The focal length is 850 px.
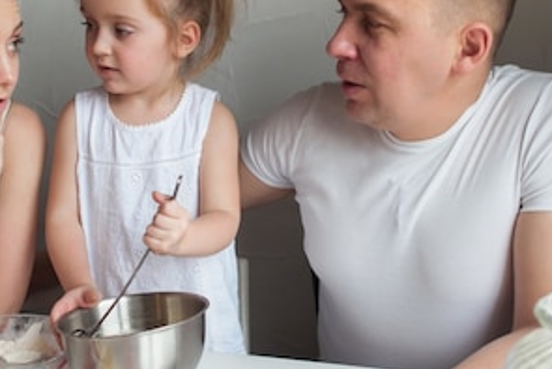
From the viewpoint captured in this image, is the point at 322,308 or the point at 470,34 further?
the point at 322,308

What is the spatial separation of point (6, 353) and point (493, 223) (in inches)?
29.6

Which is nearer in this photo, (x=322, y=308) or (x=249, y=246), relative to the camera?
(x=322, y=308)

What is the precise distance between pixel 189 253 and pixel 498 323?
52cm

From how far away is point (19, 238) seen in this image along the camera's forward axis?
1.52 meters

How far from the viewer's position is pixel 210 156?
156 centimetres

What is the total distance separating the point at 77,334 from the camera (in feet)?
3.67

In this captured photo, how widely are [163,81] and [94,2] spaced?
193 mm

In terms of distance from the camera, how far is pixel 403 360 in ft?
4.88

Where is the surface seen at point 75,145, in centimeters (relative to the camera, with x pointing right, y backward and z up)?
(-37, -157, 7)

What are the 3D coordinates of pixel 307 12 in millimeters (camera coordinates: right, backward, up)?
(70, -1882, 383)

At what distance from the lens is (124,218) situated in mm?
1566

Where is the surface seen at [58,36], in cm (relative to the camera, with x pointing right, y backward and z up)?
(-54, -206, 36)

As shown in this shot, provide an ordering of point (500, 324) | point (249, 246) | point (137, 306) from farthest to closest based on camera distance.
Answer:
point (249, 246) > point (500, 324) > point (137, 306)

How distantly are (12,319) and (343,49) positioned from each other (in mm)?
650

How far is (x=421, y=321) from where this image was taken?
145 cm

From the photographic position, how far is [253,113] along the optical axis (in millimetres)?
1970

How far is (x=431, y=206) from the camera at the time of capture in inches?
55.1

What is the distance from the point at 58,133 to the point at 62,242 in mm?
205

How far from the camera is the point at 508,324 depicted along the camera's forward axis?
1.43 metres

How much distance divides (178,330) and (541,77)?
0.75m

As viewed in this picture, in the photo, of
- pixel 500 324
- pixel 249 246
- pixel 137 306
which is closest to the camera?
pixel 137 306

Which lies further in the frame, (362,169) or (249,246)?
(249,246)
